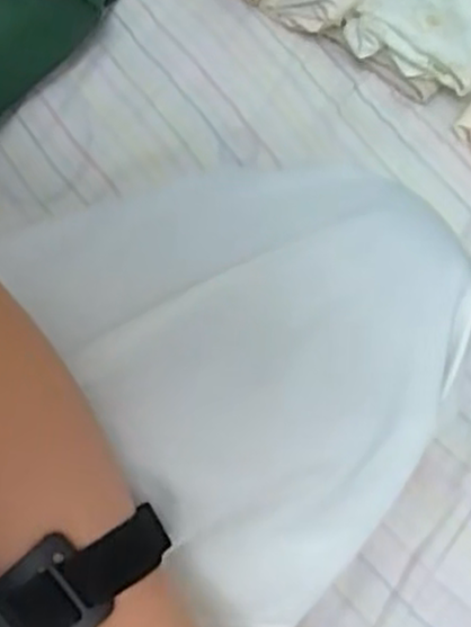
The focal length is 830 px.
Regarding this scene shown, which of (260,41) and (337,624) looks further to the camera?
(260,41)

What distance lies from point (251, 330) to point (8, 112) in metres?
0.28

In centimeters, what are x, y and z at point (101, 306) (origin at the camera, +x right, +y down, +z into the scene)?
(-6.0, -0.4, 37.8)

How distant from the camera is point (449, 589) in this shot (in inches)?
18.42

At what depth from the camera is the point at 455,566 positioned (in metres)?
0.47

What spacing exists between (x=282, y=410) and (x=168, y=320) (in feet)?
0.21

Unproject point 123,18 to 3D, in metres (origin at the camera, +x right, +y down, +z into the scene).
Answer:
(-0.079, -0.206, 0.560)

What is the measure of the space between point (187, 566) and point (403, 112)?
1.049ft

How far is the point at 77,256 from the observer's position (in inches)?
15.55

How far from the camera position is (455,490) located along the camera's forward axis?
1.568 ft

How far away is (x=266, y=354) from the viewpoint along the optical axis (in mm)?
362

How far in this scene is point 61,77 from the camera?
550mm

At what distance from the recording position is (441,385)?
379 millimetres

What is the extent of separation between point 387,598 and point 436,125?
28.7 cm

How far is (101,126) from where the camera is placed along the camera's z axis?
1.774 ft

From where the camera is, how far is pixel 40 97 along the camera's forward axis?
55.3 centimetres

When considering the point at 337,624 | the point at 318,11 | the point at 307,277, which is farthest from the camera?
the point at 318,11

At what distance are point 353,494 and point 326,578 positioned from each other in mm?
44

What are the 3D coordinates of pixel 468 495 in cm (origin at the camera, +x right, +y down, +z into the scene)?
(13.1, 10.1, 47.8)

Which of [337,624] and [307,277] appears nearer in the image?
[307,277]

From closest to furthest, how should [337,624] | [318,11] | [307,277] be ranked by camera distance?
1. [307,277]
2. [337,624]
3. [318,11]

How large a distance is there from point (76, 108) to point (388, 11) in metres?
0.21

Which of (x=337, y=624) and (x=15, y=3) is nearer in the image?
(x=337, y=624)
